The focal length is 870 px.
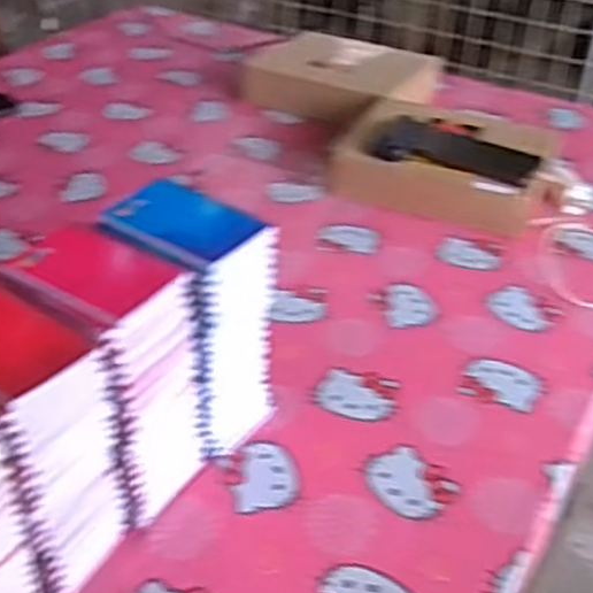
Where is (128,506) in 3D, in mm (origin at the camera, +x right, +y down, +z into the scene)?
(-144, 179, 738)

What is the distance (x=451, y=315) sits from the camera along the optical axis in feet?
3.425

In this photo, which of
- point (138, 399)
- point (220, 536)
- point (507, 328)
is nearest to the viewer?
point (138, 399)

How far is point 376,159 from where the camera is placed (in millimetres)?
1224

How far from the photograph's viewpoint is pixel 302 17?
1.879 m

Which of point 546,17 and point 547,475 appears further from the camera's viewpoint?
point 546,17

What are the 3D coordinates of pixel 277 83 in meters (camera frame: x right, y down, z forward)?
(-0.034, -0.375, 1.526)

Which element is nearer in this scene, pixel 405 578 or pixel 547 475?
pixel 405 578

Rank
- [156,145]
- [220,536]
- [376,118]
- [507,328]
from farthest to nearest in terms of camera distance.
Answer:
[156,145] > [376,118] > [507,328] > [220,536]

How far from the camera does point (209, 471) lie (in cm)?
82.0

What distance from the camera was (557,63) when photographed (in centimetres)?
163.0

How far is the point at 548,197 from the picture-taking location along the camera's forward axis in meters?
1.251

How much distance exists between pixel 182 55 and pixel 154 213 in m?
1.080

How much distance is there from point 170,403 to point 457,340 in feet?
1.298

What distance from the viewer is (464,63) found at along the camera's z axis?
1.732m

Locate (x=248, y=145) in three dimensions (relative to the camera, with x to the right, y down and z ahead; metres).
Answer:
(-0.081, -0.258, 1.475)

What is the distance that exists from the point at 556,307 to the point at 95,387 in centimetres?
62.6

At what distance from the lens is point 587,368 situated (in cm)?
97.0

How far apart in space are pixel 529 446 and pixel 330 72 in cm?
86.6

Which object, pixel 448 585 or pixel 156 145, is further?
pixel 156 145

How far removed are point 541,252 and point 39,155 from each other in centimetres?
79.2

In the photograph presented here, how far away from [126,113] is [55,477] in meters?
1.028

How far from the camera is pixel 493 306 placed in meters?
1.060
